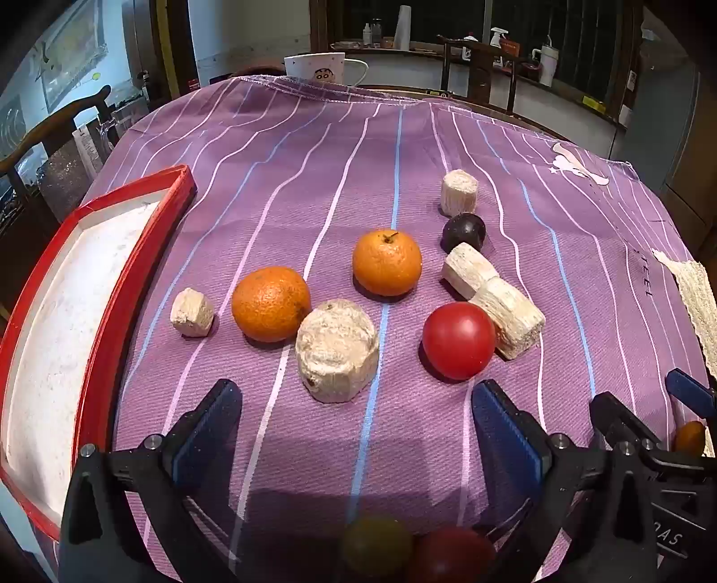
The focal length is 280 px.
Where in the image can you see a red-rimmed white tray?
[96,314]

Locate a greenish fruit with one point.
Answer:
(376,545)

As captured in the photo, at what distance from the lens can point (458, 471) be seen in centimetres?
8.9

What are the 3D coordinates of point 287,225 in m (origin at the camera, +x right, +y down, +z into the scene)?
(-0.046, -0.050, 0.172)

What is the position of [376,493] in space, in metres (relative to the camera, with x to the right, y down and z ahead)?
(0.007, 0.073, 0.086)

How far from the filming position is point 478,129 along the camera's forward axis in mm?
319

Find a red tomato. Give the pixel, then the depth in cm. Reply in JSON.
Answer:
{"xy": [459, 341], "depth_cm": 10.2}

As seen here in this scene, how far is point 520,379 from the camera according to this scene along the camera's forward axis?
110mm

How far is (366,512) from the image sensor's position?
0.081 metres

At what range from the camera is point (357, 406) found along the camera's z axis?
10.8cm

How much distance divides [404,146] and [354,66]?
1371 mm

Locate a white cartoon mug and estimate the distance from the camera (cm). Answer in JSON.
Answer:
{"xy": [316, 67], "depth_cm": 30.8}

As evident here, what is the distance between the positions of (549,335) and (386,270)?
97 millimetres

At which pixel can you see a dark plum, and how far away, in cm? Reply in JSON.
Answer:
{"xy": [464, 231], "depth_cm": 14.8}

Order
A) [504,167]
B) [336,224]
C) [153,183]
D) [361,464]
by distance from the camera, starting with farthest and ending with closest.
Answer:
[504,167]
[153,183]
[336,224]
[361,464]

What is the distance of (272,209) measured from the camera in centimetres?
18.1

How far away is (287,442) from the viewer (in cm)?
9.8

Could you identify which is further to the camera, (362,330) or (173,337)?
(173,337)

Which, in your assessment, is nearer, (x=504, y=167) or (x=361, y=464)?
(x=361, y=464)

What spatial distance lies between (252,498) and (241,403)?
0.042 meters

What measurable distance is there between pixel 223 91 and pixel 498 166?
15.98 inches

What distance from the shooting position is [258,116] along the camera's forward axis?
33.1 cm
